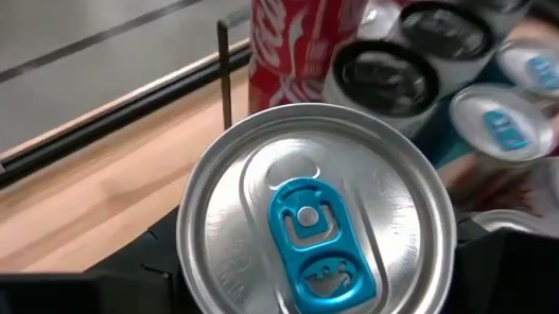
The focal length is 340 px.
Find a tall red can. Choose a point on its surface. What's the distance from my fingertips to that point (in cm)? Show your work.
Where the fingertips would meet: at (277, 204), depth ≈ 11.0 cm
Tall red can: at (302, 14), depth ≈ 17.2 cm
Forward = object depth − fingertip depth = 17.2 − 11.0 = 6.2 cm
Right of the fingertips ≈ 1.8 cm
Down from the fingertips ≈ -8.4 cm
Total distance = √(forward² + right² + down²) = √(6.2² + 1.8² + (-8.4)²) = 10.6 cm
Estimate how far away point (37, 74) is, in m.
1.640
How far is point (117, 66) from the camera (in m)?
1.685
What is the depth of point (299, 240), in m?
0.069
